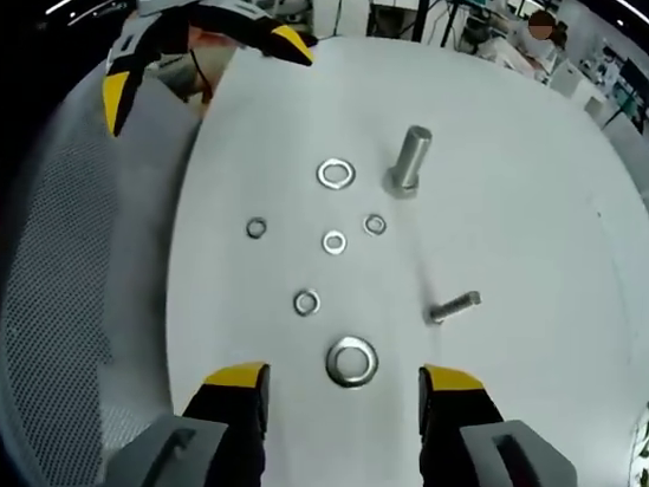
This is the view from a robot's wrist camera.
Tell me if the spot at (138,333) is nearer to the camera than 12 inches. yes
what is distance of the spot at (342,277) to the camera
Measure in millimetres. 184 millimetres
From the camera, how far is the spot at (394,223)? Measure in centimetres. 20.3 centimetres
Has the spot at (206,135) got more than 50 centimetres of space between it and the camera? no
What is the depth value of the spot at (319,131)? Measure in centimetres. 25.3 centimetres
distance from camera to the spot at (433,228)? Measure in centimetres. 20.1 centimetres
